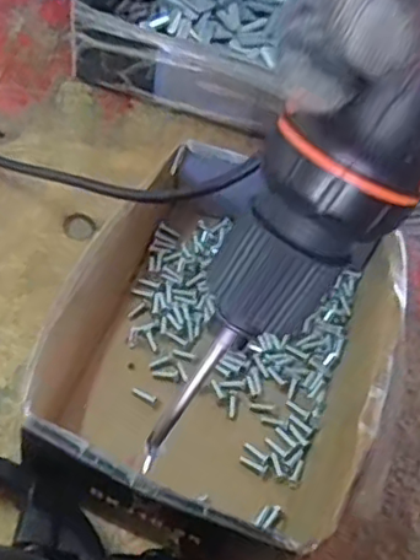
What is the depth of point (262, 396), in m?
0.324
